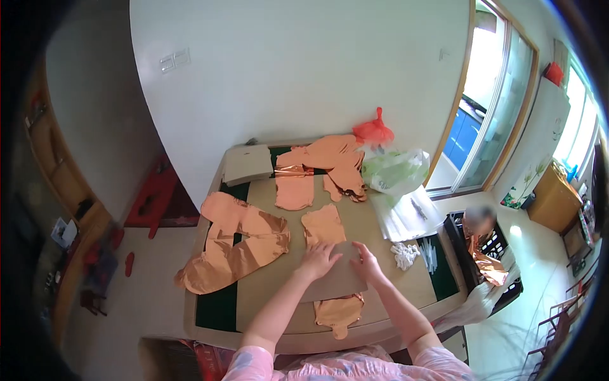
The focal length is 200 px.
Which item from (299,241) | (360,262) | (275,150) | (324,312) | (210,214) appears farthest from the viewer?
(275,150)

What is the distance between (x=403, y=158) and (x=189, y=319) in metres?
0.917

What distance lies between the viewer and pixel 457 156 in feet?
7.978

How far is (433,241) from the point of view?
59.2 centimetres

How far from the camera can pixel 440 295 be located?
44.2 centimetres

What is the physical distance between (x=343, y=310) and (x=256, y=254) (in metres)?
0.305

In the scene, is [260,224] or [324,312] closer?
[324,312]

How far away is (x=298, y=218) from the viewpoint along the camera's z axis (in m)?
0.665

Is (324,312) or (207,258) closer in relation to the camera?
(324,312)

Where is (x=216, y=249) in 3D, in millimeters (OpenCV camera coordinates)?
(-314, 203, 580)

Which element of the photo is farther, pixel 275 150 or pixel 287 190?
pixel 275 150

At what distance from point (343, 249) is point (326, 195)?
24.7 cm

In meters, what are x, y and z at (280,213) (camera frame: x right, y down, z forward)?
(-0.102, 0.085, 0.680)

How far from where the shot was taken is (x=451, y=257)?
1.769ft

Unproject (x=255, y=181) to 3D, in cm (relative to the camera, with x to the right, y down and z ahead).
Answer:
(-22.9, -3.1, 80.4)

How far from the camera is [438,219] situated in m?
0.640

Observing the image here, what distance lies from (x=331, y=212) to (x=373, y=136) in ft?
1.727

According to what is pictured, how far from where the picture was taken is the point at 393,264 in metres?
0.543

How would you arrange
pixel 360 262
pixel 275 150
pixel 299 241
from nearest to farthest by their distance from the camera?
1. pixel 360 262
2. pixel 299 241
3. pixel 275 150

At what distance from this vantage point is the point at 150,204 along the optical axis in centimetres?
174.0

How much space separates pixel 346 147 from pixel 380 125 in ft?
0.793

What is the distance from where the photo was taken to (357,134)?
991 millimetres

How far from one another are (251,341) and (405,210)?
0.661 m
